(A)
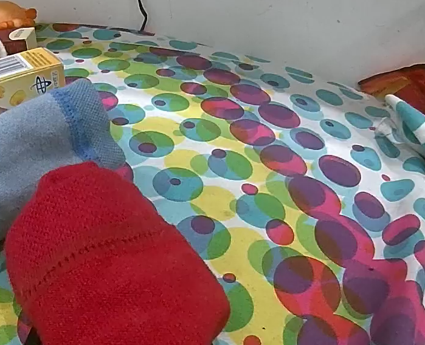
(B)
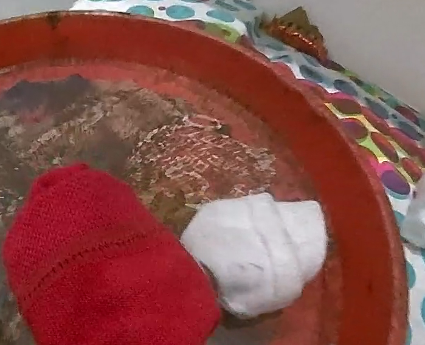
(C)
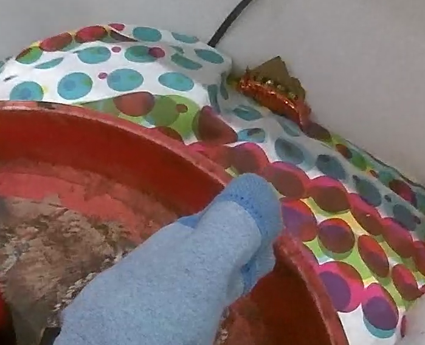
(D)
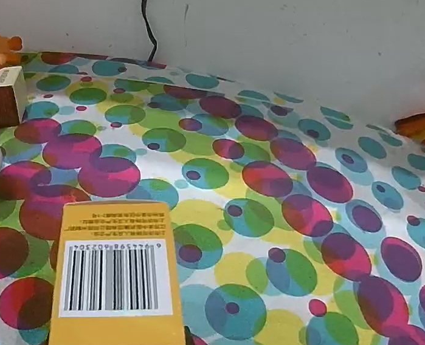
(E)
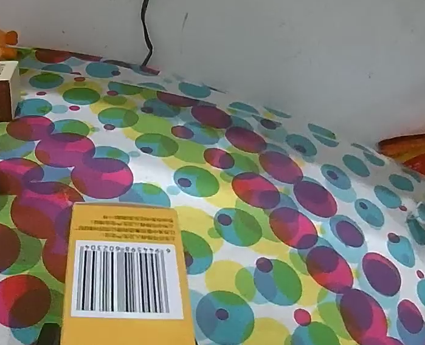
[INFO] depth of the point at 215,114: 26.0 cm
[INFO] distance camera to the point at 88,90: 24.4 cm
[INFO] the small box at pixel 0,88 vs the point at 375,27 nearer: the small box at pixel 0,88
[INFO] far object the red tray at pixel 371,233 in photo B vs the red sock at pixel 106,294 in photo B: the red tray
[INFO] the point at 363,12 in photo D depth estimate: 24.1 cm
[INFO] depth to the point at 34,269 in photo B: 9.2 cm
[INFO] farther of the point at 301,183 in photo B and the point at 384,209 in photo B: the point at 301,183 in photo B
